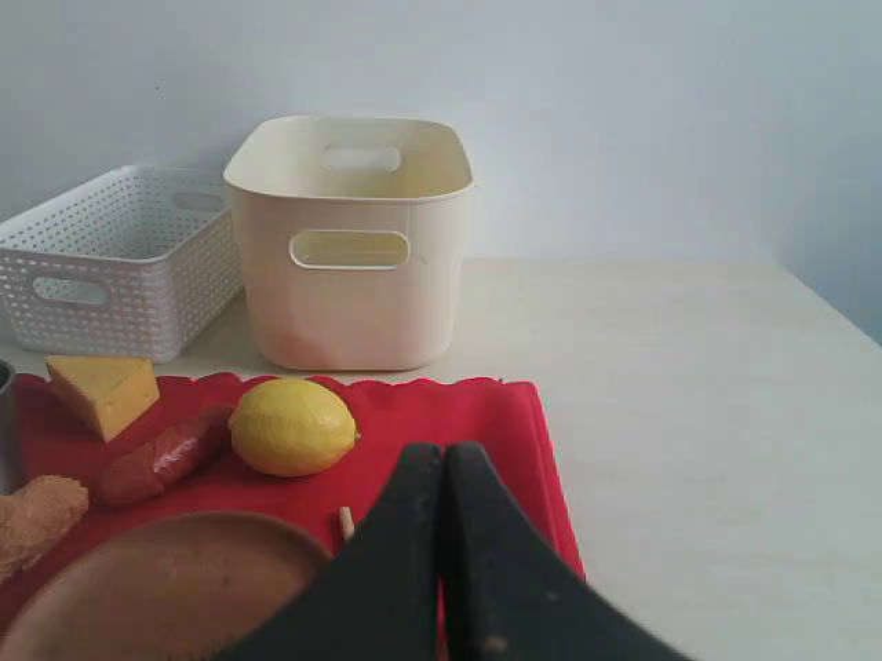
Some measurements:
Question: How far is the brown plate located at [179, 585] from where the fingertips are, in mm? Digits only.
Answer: 265

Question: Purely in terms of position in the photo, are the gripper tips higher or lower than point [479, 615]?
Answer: higher

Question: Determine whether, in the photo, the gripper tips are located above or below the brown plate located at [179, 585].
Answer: above

